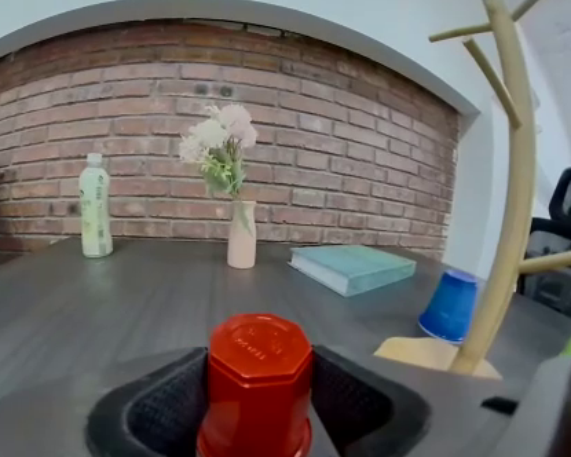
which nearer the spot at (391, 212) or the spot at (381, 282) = spot at (381, 282)
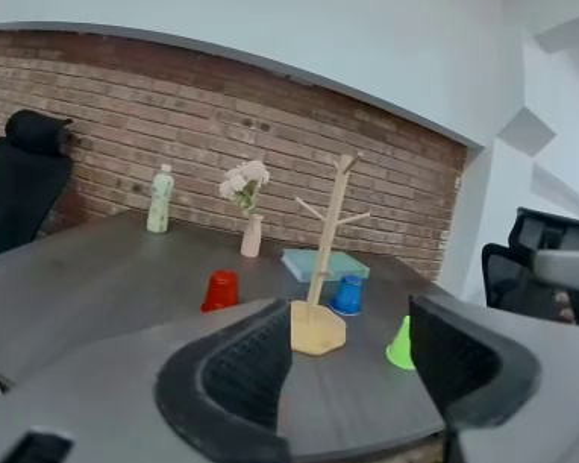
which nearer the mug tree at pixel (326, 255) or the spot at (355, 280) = mug tree at pixel (326, 255)
